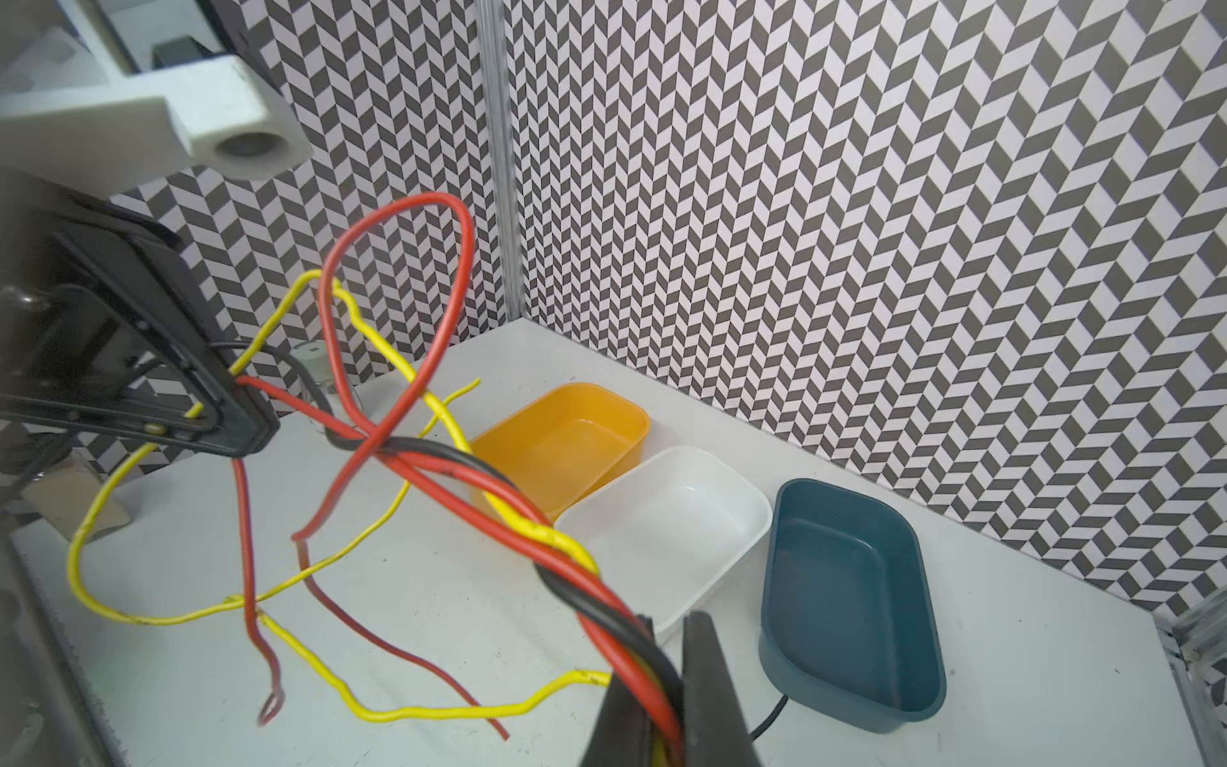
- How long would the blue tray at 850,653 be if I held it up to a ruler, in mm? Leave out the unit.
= 240
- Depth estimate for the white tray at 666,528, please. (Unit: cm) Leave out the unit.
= 57.6
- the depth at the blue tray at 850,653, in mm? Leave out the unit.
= 445
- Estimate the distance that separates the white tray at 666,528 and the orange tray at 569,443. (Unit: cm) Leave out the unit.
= 21.9
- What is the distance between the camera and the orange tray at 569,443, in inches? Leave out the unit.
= 27.6
